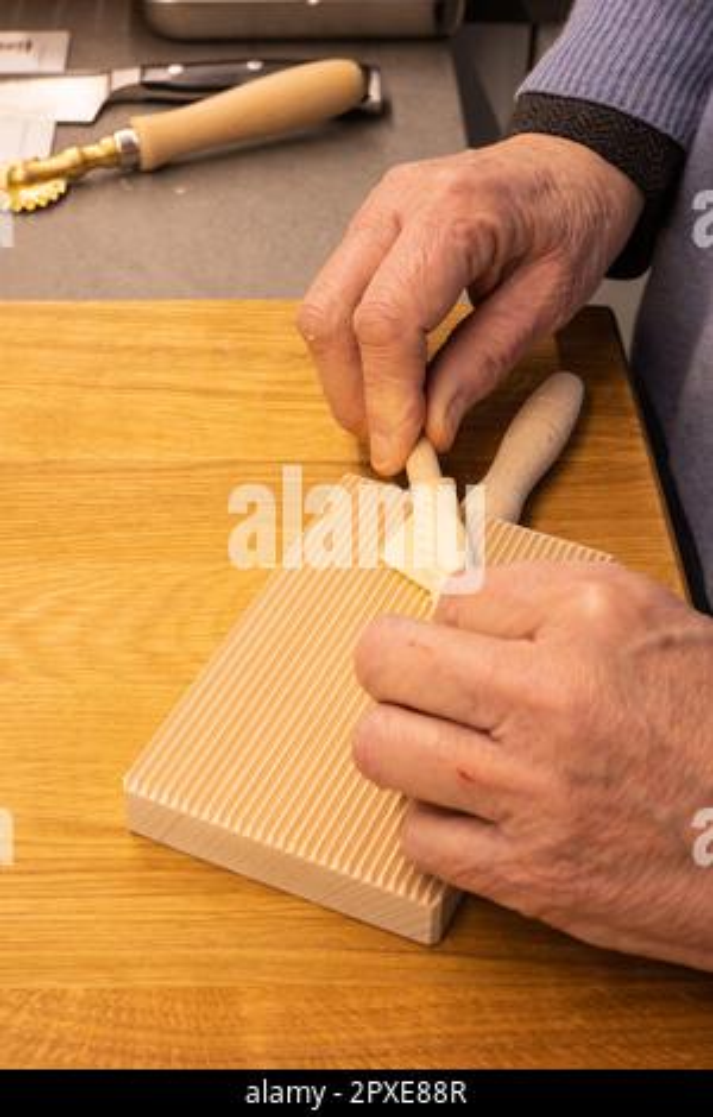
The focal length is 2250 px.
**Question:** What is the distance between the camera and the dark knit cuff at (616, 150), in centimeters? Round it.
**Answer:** 83 cm

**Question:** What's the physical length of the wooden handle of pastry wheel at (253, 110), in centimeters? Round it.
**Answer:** 10 cm

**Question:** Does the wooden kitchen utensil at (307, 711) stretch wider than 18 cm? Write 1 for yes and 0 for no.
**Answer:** 0

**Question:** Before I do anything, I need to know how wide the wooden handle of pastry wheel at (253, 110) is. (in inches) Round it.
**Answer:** 1 in

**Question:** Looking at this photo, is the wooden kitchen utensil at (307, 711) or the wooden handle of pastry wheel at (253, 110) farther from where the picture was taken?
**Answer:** the wooden handle of pastry wheel

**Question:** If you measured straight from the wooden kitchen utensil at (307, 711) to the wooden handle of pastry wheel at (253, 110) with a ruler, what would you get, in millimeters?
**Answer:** 391 mm

